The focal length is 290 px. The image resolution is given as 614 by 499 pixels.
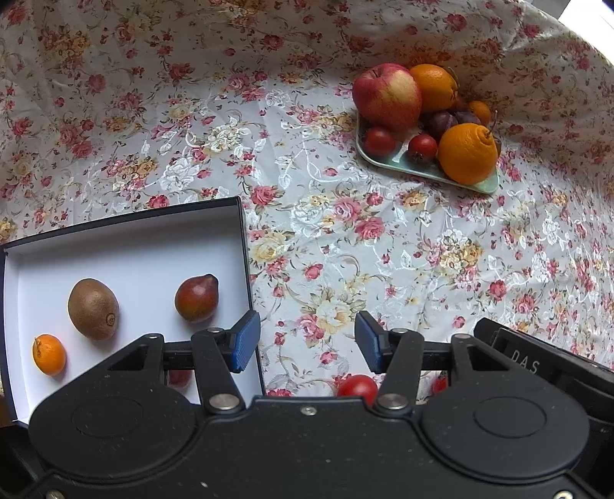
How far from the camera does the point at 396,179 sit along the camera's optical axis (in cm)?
28.8

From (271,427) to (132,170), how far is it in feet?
1.05

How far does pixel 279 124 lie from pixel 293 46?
113 mm

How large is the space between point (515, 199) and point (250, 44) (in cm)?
38.6

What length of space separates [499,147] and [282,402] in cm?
35.4

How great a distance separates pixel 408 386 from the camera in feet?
0.21

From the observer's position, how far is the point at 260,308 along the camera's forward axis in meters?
0.24

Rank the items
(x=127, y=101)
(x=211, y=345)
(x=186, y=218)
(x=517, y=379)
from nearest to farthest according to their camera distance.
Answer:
(x=517, y=379), (x=211, y=345), (x=186, y=218), (x=127, y=101)

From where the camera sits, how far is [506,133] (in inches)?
12.64

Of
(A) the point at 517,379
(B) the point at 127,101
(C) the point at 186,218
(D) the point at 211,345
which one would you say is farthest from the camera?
(B) the point at 127,101

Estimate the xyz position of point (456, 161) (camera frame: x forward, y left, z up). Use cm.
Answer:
(25.7, -15.0, 9.1)

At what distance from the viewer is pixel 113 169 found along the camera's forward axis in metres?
0.27

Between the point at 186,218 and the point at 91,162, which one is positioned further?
the point at 91,162

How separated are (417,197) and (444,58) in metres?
0.19

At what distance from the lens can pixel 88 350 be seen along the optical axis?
0.21m

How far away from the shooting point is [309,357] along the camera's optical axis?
0.755 ft

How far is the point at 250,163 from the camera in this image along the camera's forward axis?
280 millimetres

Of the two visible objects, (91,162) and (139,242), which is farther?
(91,162)

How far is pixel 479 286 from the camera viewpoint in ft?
0.84

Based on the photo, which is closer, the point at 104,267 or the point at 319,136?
the point at 104,267

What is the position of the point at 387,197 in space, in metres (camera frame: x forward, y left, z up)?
(0.279, -0.078, 0.053)

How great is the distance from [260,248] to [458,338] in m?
0.20

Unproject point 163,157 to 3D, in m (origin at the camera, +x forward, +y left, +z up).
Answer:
(0.278, 0.162, 0.102)
